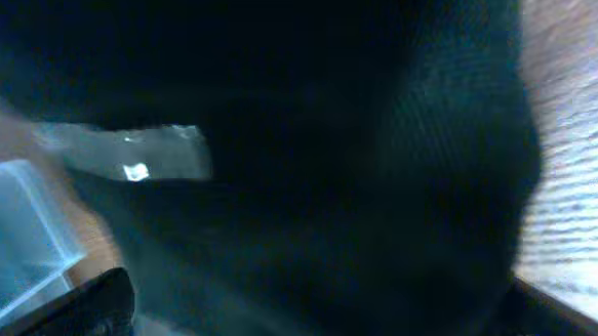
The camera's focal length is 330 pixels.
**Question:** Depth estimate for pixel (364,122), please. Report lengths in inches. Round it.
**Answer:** 4 in, roughly.

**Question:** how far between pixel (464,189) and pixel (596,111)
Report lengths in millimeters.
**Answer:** roughly 32 mm

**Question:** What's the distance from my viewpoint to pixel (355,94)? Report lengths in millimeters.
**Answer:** I'd say 90 mm.

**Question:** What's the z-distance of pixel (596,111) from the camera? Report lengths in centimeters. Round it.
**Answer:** 7 cm, roughly.

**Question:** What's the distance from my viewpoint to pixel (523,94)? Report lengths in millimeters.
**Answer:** 78 mm, roughly.

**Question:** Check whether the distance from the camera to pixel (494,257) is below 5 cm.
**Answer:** no

